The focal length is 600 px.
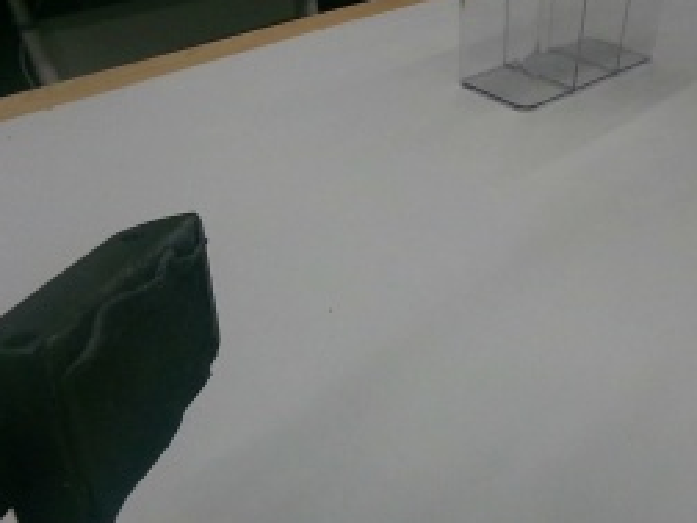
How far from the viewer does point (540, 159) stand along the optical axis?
11.64 inches

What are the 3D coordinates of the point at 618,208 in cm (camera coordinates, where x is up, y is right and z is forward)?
(2.4, 12.1, 25.5)

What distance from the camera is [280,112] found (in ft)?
1.195

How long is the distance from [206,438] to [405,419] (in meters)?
0.060

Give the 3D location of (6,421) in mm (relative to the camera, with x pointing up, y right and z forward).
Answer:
(-17, -35, 69)

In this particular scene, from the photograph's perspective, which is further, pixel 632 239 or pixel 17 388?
pixel 632 239

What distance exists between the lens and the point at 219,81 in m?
0.410

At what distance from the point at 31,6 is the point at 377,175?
155.6cm

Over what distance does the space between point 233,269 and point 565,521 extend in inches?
6.20

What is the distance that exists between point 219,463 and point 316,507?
3.3cm

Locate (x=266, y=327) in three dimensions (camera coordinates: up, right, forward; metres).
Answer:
(-0.024, -0.028, 0.222)

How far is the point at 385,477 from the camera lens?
0.554 ft

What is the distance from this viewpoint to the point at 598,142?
11.94 inches

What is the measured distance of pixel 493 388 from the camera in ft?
0.617

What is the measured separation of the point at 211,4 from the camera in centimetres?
181.9

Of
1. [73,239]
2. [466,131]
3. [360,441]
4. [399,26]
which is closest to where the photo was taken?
[360,441]

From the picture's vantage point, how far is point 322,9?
1.873 metres

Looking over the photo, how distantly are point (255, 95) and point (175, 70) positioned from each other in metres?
0.078

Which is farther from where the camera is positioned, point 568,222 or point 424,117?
point 424,117

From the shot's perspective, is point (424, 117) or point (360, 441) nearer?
point (360, 441)

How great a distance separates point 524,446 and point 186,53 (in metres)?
0.451

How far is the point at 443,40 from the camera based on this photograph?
44.0 centimetres

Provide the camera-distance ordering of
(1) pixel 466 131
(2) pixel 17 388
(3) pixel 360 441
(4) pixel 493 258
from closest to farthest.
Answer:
(2) pixel 17 388, (3) pixel 360 441, (4) pixel 493 258, (1) pixel 466 131
